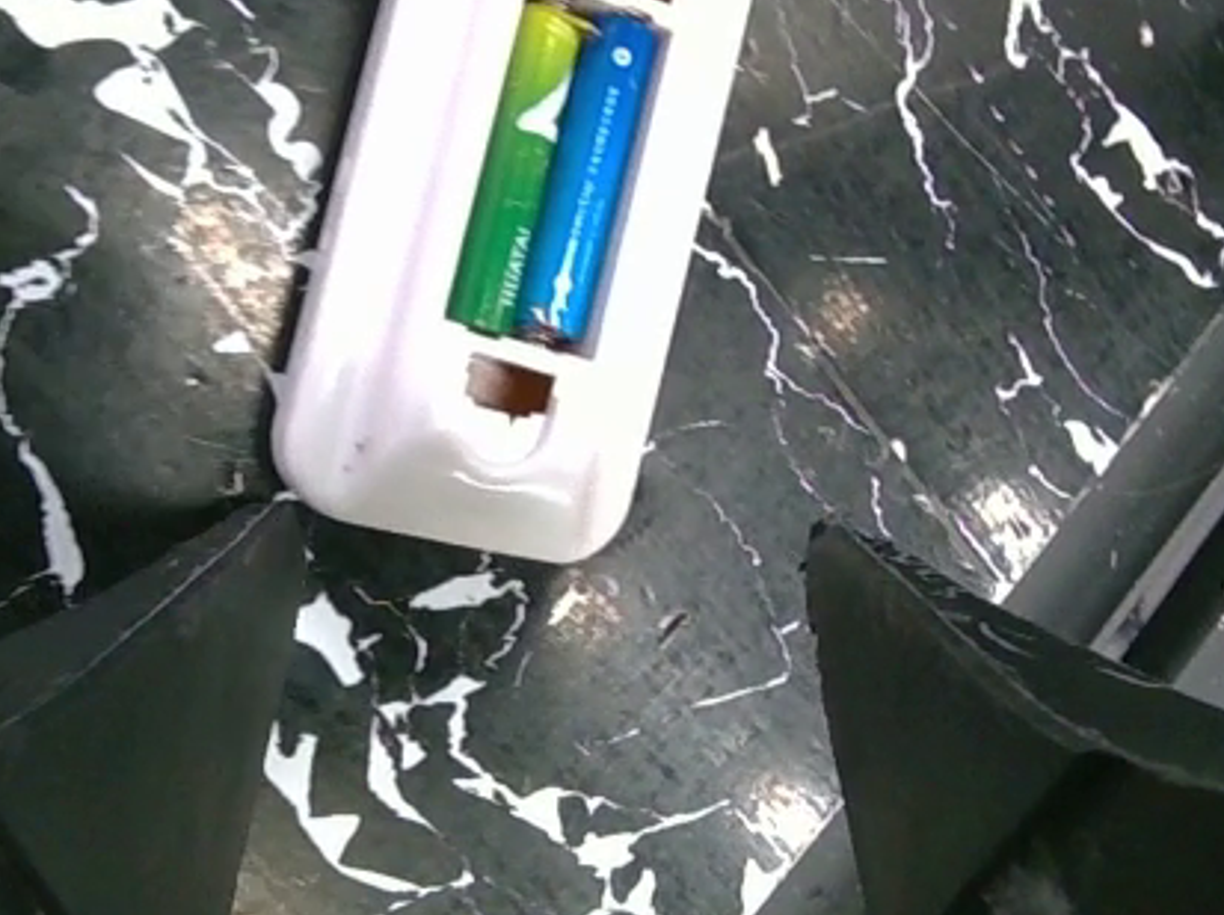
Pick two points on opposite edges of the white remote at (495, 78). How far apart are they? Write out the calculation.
True size: about 4.9 cm
Opposite edges: (369, 48), (721, 132)
Size in pixels = sqrt((721 - 369)^2 + (132 - 48)^2) = 362 px
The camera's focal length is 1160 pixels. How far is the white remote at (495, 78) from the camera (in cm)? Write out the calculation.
Distance from the camera = focal length * true size / size in pixels = 1160 * 4.9 / 362 = 15.7 cm
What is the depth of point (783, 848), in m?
0.192
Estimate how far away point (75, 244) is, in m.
0.145
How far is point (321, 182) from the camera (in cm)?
15.6
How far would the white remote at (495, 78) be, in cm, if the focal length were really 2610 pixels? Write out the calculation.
Distance from the camera = focal length * true size / size in pixels = 2610 * 4.9 / 362 = 35.3 cm
